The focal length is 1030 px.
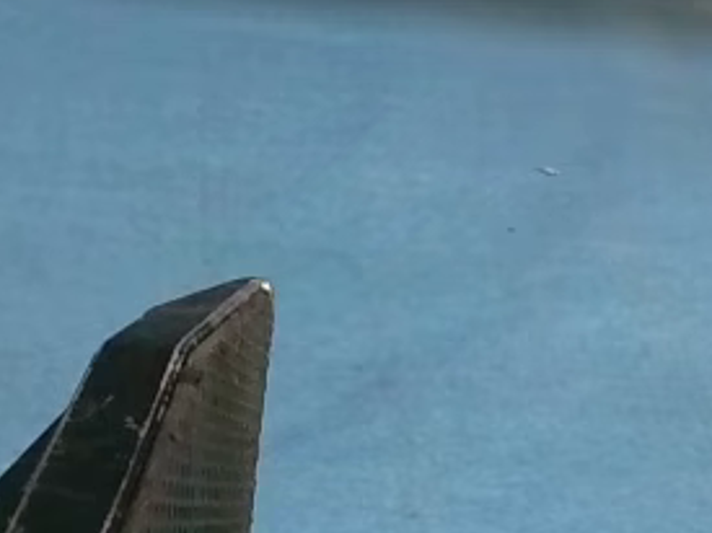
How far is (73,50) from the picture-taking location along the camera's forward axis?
373mm

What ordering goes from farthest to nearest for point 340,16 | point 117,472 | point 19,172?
1. point 340,16
2. point 19,172
3. point 117,472

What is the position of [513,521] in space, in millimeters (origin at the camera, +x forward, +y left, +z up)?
(243, -38, -60)

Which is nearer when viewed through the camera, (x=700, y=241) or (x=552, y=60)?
(x=700, y=241)

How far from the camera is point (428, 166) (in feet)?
1.149

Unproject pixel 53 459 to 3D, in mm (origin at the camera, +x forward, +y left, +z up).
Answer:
(73, 21, -13)

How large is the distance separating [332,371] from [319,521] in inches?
1.91

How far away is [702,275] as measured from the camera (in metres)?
0.330

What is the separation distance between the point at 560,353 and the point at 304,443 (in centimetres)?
8.3

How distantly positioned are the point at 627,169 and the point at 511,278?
8.8 centimetres

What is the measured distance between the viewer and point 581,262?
0.324 m

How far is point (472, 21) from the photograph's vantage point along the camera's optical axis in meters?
0.449

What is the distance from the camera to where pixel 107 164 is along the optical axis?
12.71 inches

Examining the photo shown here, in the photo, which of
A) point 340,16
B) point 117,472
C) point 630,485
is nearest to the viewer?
point 117,472

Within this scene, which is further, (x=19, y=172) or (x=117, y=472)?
(x=19, y=172)

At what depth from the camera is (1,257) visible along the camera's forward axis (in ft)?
0.936

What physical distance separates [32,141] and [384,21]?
167 millimetres

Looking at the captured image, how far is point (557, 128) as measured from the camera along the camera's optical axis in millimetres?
387

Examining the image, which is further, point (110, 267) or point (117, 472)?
point (110, 267)

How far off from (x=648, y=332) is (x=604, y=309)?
0.049 ft

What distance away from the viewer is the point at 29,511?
69 millimetres

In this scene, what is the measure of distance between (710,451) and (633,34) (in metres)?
0.255

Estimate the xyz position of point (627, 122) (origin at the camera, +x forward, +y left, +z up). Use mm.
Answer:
(402, -109, 57)
